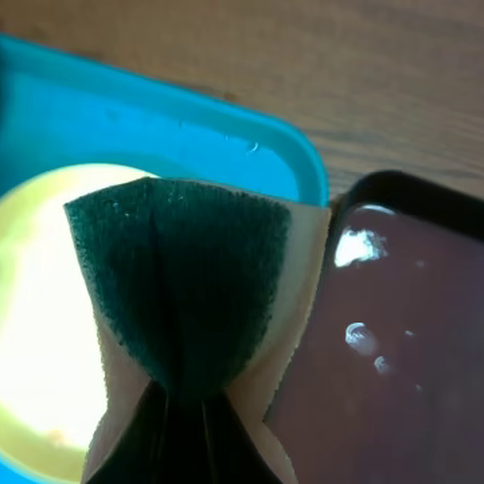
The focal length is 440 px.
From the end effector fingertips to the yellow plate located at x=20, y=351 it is 20.3 cm.
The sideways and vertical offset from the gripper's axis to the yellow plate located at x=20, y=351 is 10.1 cm left and 10.3 cm down.
